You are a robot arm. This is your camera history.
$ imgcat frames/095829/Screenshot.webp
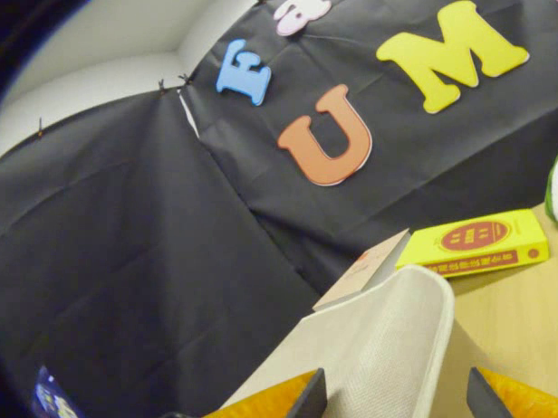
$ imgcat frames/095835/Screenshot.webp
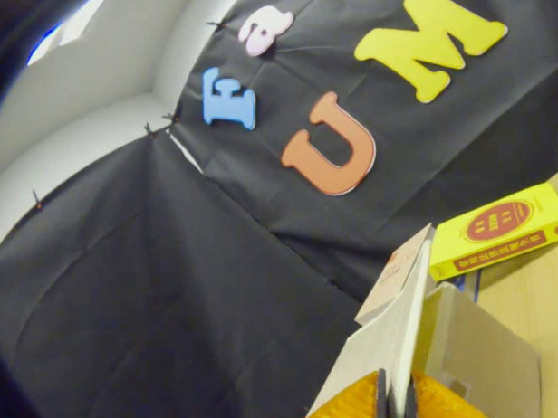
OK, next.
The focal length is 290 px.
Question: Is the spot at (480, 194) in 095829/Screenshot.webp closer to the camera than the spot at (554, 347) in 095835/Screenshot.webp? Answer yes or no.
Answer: no

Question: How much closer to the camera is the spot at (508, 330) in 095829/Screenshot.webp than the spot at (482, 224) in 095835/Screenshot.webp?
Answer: 18.6 centimetres

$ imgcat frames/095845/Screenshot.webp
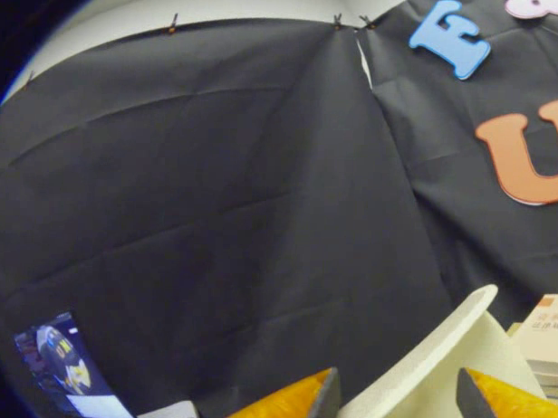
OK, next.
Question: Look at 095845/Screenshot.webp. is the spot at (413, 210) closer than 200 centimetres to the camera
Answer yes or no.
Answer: yes

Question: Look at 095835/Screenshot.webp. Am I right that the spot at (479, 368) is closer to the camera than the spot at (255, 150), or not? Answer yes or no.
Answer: yes

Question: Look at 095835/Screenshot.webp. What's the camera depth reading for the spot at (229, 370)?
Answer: approximately 89.5 centimetres

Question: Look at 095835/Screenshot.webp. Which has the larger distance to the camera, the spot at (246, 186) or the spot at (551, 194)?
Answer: the spot at (246, 186)

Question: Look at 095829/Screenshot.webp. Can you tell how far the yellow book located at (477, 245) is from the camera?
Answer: approximately 37.8 centimetres

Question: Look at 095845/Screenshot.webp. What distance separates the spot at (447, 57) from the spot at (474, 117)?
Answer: approximately 28.0 centimetres

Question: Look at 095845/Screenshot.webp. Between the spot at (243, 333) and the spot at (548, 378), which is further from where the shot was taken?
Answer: the spot at (243, 333)

